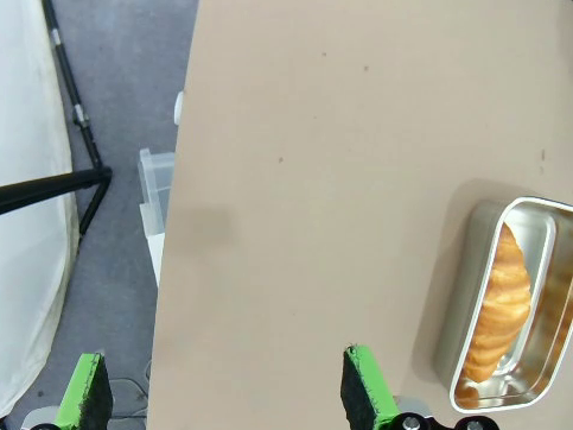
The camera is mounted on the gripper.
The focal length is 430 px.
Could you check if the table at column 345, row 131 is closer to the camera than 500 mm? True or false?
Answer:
true
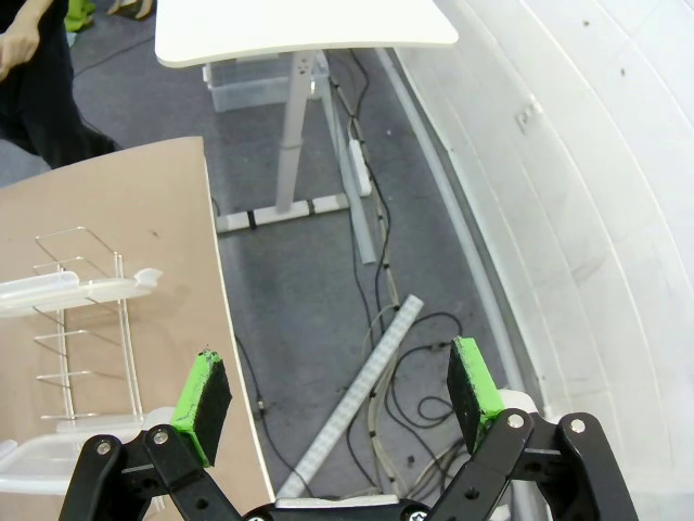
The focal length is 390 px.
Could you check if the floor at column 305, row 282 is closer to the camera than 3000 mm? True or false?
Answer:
true
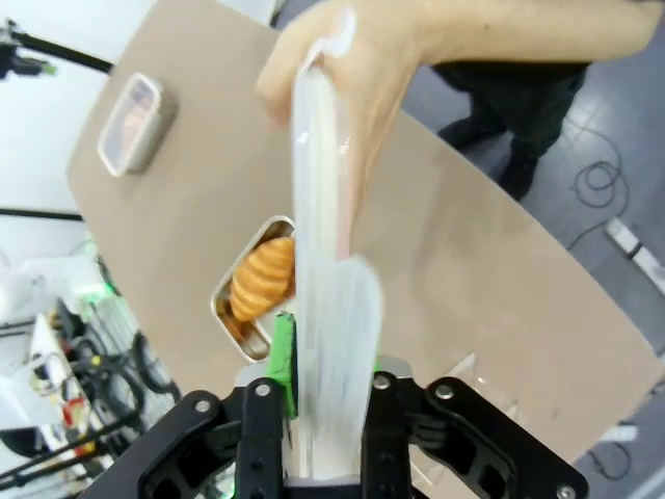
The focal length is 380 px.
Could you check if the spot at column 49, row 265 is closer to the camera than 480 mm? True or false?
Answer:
false
